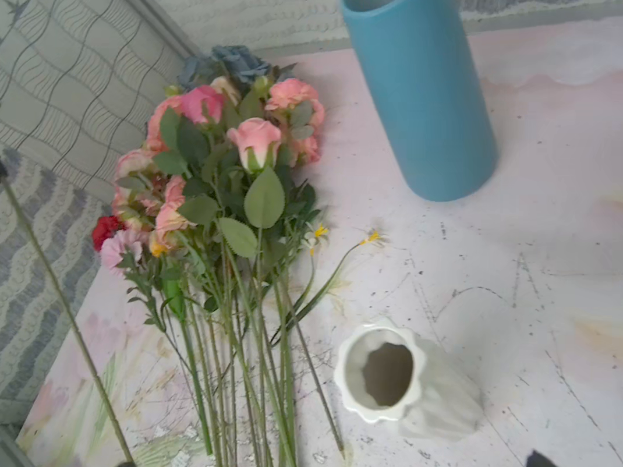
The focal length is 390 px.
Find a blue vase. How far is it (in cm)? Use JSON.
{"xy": [443, 161], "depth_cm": 36.2}
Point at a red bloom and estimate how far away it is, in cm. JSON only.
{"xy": [109, 225], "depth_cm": 62.9}
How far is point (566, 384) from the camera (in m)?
0.315
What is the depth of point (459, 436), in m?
0.312
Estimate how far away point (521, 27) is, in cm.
47.6
